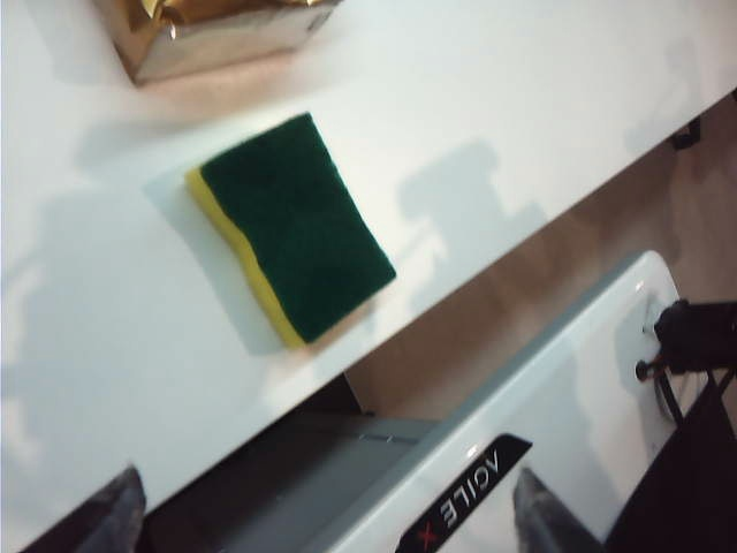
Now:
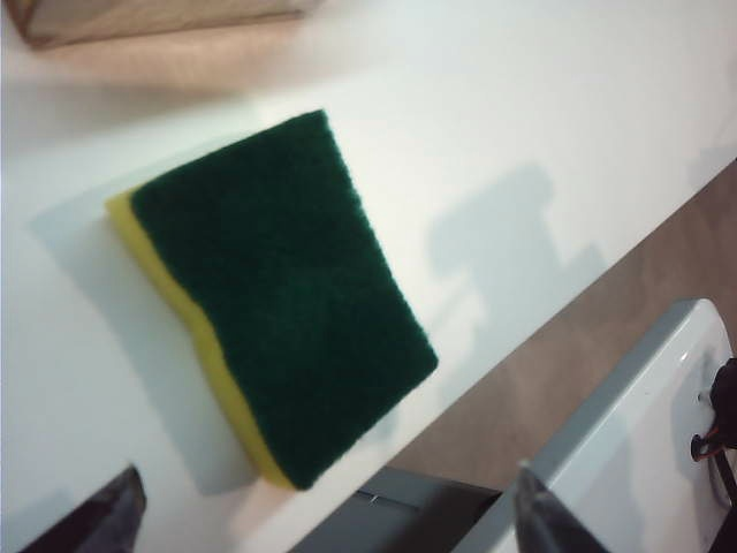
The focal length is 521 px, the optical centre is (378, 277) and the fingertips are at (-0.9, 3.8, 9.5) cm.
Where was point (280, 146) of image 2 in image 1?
[283, 136]
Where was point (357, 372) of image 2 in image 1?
[341, 276]
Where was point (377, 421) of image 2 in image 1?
[356, 308]
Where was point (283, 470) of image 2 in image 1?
[297, 331]
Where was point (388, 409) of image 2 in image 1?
[363, 301]
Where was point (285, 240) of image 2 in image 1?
[290, 194]
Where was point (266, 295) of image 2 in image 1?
[281, 228]
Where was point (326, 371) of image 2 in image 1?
[321, 275]
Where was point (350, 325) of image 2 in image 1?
[334, 247]
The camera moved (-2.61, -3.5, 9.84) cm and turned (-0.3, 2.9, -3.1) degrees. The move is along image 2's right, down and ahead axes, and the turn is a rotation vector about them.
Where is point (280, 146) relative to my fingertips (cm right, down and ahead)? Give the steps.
Same point in image 1: (283, 136)
Lens distortion: small
Without the rotation = (283, 136) rotated by (0.3, -2.9, 3.1) degrees = (263, 126)
Shift in y = 126 − 146 = -20 px
Pixels from centre = 126 − 277 = -151 px
Depth = (focal length × move down − pixels from centre × move ahead) ÷ shift = (521 × (-3.5) − (-151) × 9.84) ÷ (-20) = (-1823.5 − (-1485.84)) ÷ (-20) = -337.66 ÷ (-20) = 16.9 cm
Right of the camera = (x − centre x) × depth ÷ focal length = (280 − 378) × 16.9 ÷ 521 = -3.2 cm
Down from the camera = (y − centre y) × depth ÷ focal length = (146 − 277) × 16.9 ÷ 521 = -4.2 cm
From the fingertips = (right, down, depth) − fingertips = (-3.2, -4.2, 16.9) − (-0.9, 3.8, 9.5) = (-2.3, -8.0, 7.4) cm
Between the fingers? no
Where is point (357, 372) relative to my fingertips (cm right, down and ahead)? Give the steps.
Same point in image 1: (341, 276)
Lens distortion: small
Without the rotation = (341, 276) rotated by (0.3, -2.9, 3.1) degrees = (315, 271)
Shift in y = 271 − 372 = -101 px
Pixels from centre = 271 − 277 = -6 px
Depth = (focal length × move down − pixels from centre × move ahead) ÷ shift = (521 × (-3.5) − (-6) × 9.84) ÷ (-101) = (-1823.5 − (-59.04)) ÷ (-101) = -1764.46 ÷ (-101) = 17.5 cm
Right of the camera = (x − centre x) × depth ÷ focal length = (357 − 378) × 17.5 ÷ 521 = -0.7 cm
Down from the camera = (y − centre y) × depth ÷ focal length = (372 − 277) × 17.5 ÷ 521 = 3.2 cm
From the fingertips = (right, down, depth) − fingertips = (-0.7, 3.2, 17.5) − (-0.9, 3.8, 9.5) = (0.2, -0.6, 8.0) cm
Between the fingers? no
